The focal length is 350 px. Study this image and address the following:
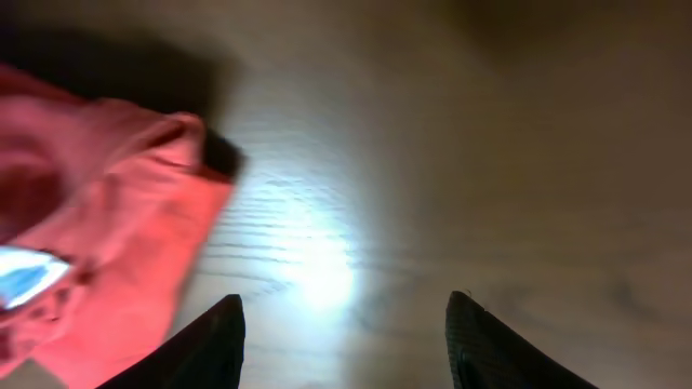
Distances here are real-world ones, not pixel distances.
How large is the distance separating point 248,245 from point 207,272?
0.120ft

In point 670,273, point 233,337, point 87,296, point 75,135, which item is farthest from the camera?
point 670,273

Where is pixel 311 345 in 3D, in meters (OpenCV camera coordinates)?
(-0.022, 0.109, 0.251)

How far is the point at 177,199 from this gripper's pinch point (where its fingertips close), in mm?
122

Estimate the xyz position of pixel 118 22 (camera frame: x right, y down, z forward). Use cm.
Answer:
(-11.3, -8.6, 17.4)

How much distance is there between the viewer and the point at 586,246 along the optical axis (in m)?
0.211

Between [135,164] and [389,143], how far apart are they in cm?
12.5

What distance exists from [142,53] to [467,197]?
192 millimetres

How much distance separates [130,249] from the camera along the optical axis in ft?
0.596

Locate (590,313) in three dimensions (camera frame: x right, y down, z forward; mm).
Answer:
(164, 80, 229)

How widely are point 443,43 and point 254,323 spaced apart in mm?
213

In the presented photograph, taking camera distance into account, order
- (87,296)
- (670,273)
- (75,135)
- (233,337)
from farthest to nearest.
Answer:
(670,273)
(87,296)
(75,135)
(233,337)

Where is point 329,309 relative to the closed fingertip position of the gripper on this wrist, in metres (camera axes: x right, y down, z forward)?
(-0.009, 0.044, 0.143)

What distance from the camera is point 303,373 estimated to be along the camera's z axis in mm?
262

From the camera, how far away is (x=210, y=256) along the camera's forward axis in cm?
22.6

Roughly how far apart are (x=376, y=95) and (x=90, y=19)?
0.490 ft

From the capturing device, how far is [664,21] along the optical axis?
0.163 metres

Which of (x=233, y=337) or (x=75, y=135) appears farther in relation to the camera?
(x=75, y=135)

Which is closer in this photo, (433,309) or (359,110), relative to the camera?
(359,110)

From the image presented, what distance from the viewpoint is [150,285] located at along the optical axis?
0.648ft

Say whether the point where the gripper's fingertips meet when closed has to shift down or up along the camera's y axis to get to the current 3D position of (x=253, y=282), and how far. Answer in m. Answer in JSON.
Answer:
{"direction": "down", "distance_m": 0.025}

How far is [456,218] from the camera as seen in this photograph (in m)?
0.207

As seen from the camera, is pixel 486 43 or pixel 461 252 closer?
pixel 486 43

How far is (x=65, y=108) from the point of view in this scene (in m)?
0.160

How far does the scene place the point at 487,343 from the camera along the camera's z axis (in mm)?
69

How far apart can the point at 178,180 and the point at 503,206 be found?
0.578ft

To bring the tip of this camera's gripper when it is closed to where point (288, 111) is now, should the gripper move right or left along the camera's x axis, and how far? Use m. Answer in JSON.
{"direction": "left", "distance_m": 0.029}
